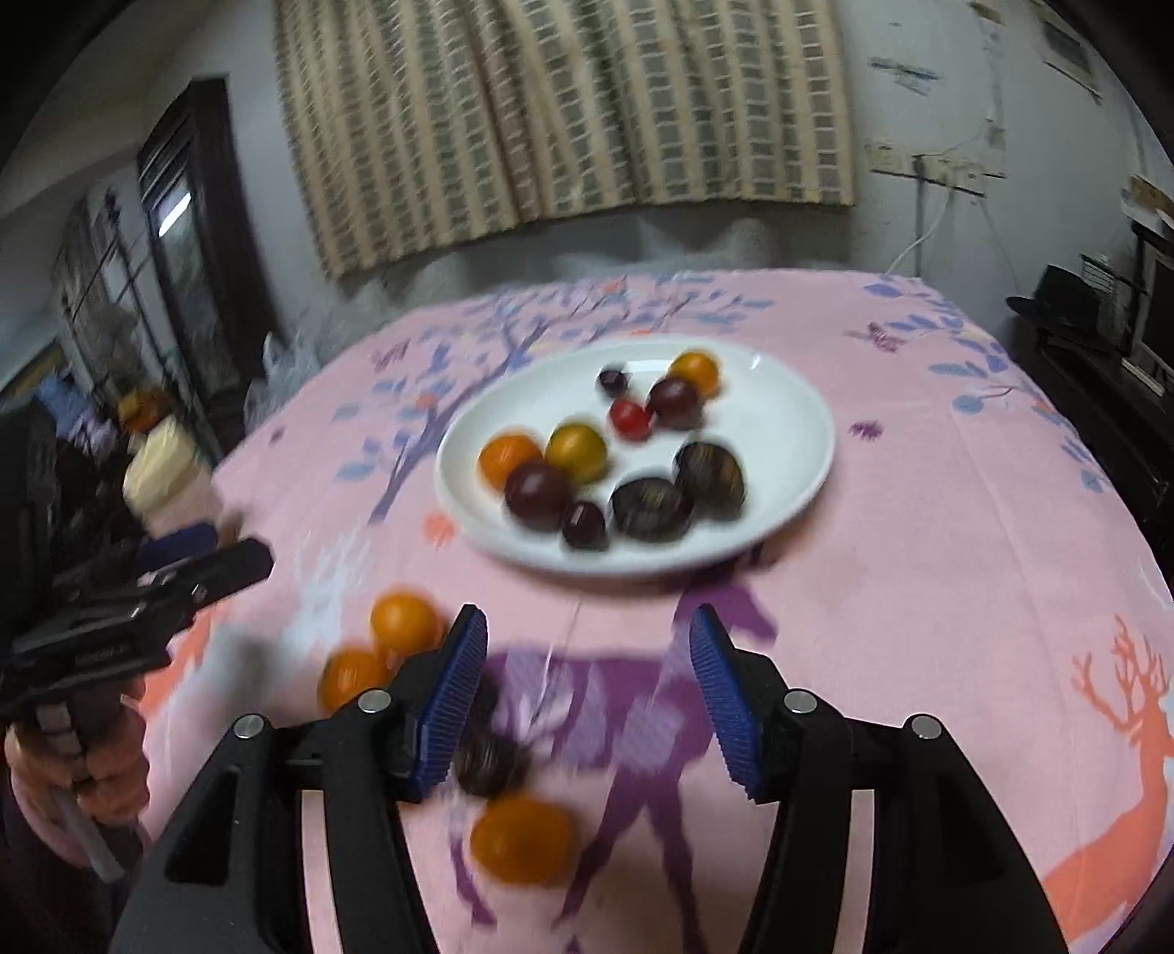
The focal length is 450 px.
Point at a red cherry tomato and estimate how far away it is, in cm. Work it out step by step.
Pixel: (629, 419)
Edge pixels: (612, 404), (648, 436)
Span in pixels = sqrt((648 - 612)^2 + (436 - 404)^2) = 48 px
Physical span ≈ 3.2 cm
Depth = focal length * physical span / span in pixels = 450 * 3.2 / 48 = 30.0 cm
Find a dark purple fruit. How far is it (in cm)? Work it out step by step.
Pixel: (650, 508)
Edge pixels: (612, 510), (692, 510)
Span in pixels = 692 - 612 = 80 px
Physical span ≈ 4.1 cm
Depth = focal length * physical span / span in pixels = 450 * 4.1 / 80 = 23.1 cm
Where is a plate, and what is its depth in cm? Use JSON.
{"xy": [768, 415], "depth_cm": 29.7}
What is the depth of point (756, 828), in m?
0.126
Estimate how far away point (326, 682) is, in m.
0.173
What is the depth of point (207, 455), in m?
1.384
